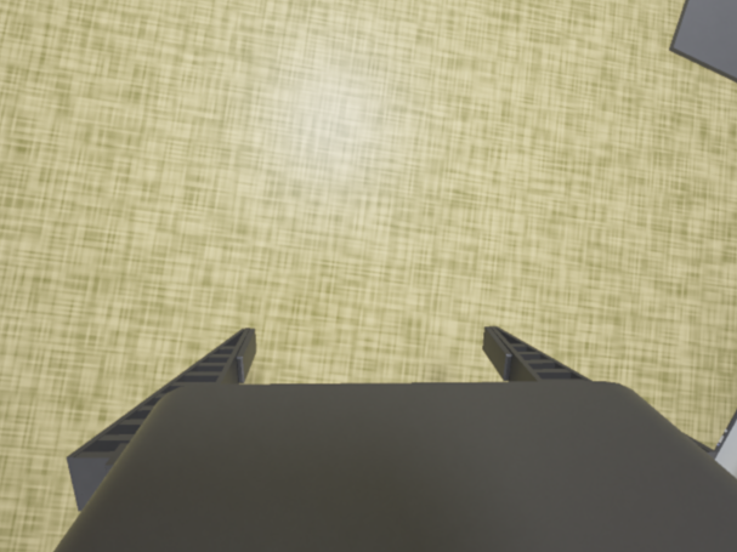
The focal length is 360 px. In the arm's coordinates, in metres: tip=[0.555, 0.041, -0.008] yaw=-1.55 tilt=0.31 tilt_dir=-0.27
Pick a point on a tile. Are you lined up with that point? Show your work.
Tile: pixel (733, 4)
Going straight down, the gripper lands at: (351, 313)
Error right in the picture ≈ 0.232 m
Error up in the picture ≈ 0.177 m
Picture right, in the arm's axes = (cos(yaw), sin(yaw)) = (cos(-1.55), sin(-1.55)) = (0.021, -1.000)
Picture up, in the arm's axes = (-sin(yaw), cos(yaw)) = (1.000, 0.021)
Move = error right × picture right + error up × picture up = 0.232 × (0.021, -1.000) + 0.177 × (1.000, 0.021) = (0.182, -0.228) m
Goal = tip + move = (0.555, 0.041) + (0.182, -0.228) = (0.737, -0.187) m
Distance to move = √(0.182² + (-0.228)²) = 0.292 m
Lined up (within 0.02 m)? 0.292 ≥ 0.02, so no
